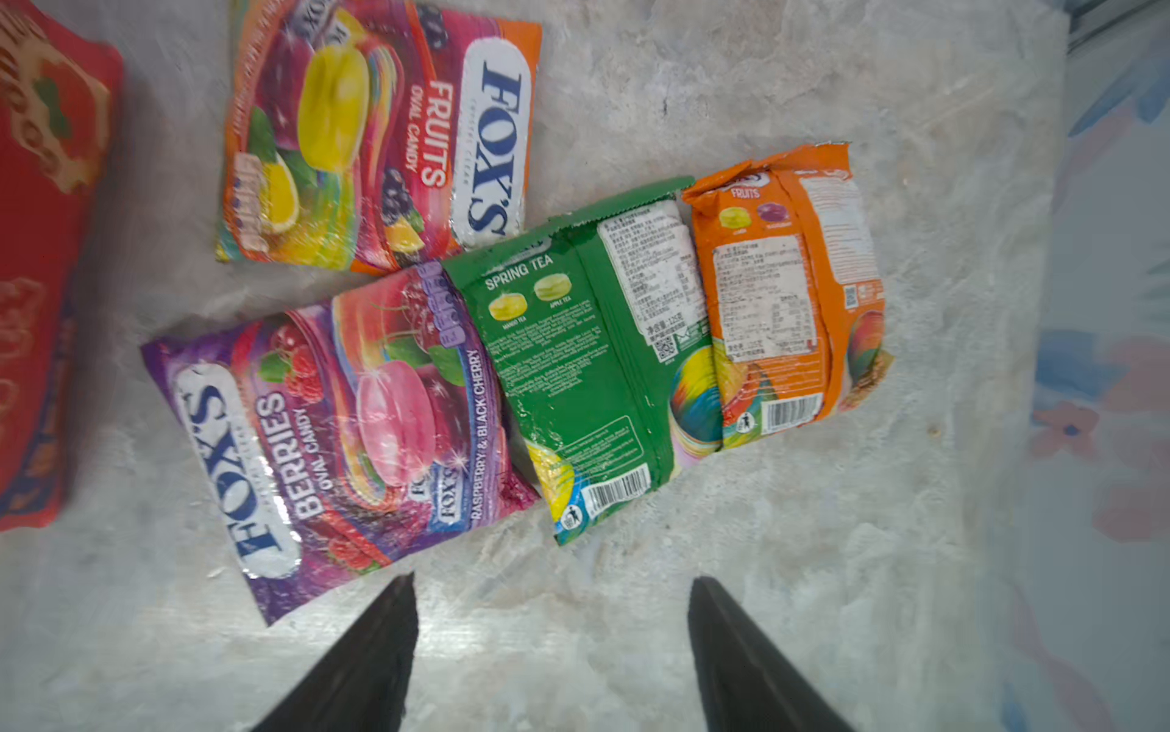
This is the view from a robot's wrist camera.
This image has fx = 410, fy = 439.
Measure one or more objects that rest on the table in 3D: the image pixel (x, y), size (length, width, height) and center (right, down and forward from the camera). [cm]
- colorful fruit candy bag: [351, 434], [14.0, 12.6, 3.3], [-11.1, 3.0, 19.1] cm
- colorful fruit candy bag: [794, 290], [15.5, 11.8, 4.1], [11.9, -4.5, 24.9] cm

